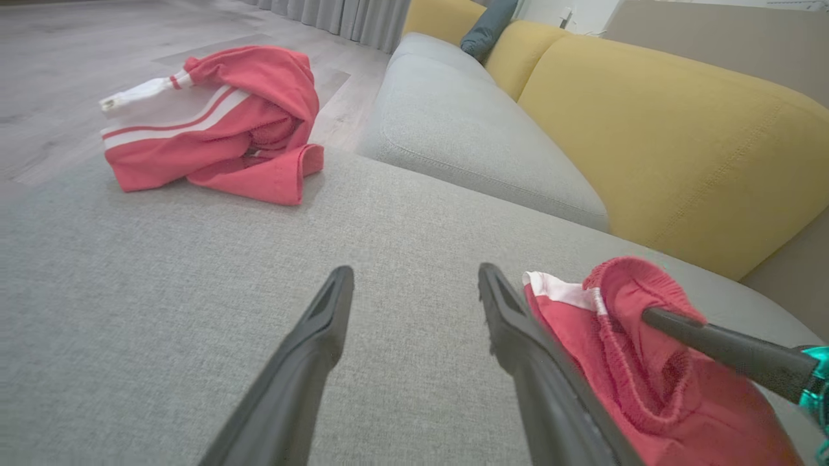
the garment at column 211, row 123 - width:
0.099m
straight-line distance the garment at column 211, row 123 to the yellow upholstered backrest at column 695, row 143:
0.793m
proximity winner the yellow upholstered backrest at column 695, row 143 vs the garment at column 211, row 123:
the garment
